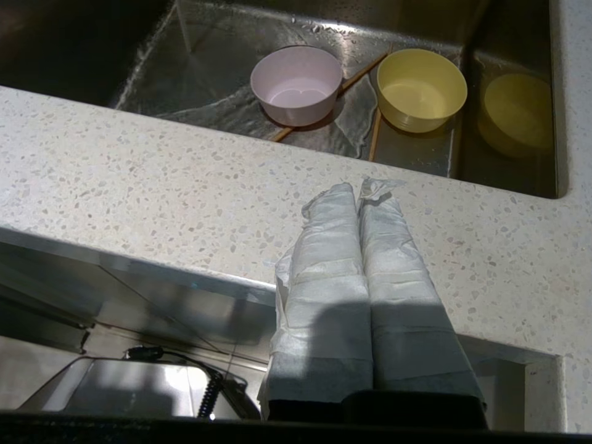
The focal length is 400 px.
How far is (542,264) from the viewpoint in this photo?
226mm

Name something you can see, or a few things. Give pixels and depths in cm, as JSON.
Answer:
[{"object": "pink bowl", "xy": [296, 84], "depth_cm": 55.7}]

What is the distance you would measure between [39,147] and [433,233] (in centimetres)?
25.6

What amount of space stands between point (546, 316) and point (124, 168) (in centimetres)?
26.6

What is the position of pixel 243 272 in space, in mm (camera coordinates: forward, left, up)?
(228, 30, -29)

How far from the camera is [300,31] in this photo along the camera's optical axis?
61.7 cm

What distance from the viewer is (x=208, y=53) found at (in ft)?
1.964

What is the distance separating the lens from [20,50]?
1.346 ft

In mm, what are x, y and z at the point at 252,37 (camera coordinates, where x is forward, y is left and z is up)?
(612, 66, 282)

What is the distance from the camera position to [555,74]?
0.295 meters

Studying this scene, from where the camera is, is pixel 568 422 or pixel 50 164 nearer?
pixel 568 422

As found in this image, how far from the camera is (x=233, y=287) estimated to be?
235 millimetres

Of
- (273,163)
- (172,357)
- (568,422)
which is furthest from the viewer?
(172,357)

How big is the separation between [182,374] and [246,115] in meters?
0.493

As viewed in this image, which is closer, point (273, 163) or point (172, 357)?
point (273, 163)

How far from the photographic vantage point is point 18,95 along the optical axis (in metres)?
0.282

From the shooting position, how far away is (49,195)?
0.817 ft

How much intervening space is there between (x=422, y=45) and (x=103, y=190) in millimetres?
531
